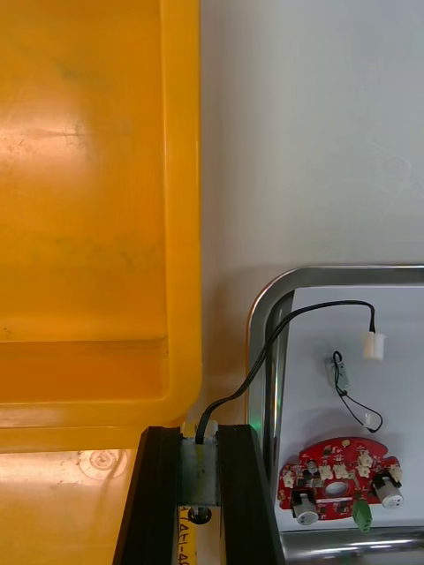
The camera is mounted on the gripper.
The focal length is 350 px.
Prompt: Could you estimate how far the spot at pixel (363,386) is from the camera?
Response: 10.0 inches.

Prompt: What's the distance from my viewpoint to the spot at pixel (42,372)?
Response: 8.0 inches.

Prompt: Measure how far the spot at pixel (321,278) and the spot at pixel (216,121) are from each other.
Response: 4.5 inches.

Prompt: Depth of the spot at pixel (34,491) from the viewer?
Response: 10.2 inches.

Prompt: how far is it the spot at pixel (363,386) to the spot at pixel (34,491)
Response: 10.2 inches.

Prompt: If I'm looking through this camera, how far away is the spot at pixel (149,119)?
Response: 8.2 inches.

